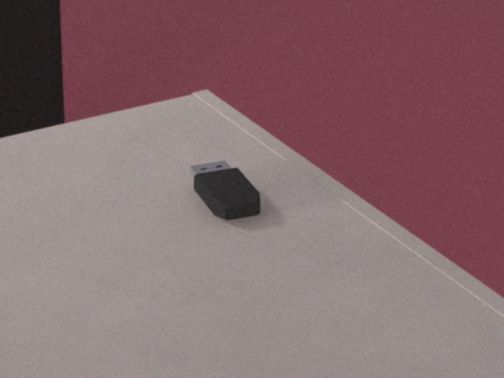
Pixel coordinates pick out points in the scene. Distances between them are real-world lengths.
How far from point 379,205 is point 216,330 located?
2435mm

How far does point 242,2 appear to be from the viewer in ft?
12.653

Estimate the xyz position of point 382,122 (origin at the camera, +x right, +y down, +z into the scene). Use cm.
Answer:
(28.7, -14.6, 322.3)

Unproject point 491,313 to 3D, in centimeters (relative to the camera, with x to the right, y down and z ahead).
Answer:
(7.7, 4.0, 47.3)

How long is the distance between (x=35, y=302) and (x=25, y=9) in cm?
223.6

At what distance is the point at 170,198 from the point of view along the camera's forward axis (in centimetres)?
53.7

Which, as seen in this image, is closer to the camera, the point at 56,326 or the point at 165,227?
the point at 56,326

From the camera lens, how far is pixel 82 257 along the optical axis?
49.8cm

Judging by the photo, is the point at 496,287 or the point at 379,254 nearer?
the point at 379,254

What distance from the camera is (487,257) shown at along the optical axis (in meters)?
2.713

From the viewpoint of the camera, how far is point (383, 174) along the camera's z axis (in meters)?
3.001

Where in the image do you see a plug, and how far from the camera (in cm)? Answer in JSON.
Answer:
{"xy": [225, 190], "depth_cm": 52.8}

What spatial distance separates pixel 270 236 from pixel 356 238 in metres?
0.030

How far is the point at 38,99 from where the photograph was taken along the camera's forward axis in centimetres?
272.4

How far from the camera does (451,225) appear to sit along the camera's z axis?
2818 mm

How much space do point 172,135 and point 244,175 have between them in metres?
0.044

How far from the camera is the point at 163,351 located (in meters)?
0.449

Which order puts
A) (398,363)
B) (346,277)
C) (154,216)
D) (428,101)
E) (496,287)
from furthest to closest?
1. (428,101)
2. (496,287)
3. (154,216)
4. (346,277)
5. (398,363)
